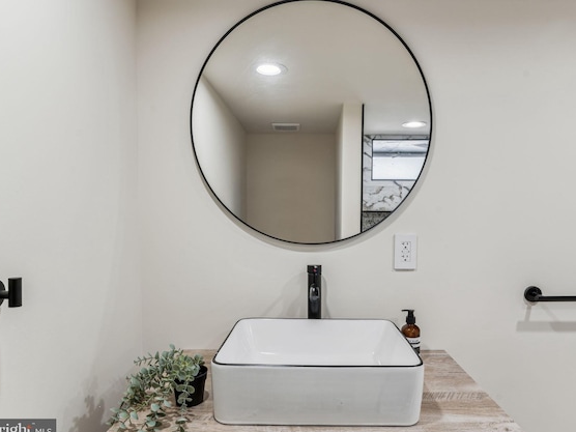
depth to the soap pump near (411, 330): 1.36 m
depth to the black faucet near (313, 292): 1.35 m
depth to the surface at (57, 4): 1.02 m
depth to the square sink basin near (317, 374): 0.99 m
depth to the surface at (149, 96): 1.40 m
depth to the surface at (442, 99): 1.42 m
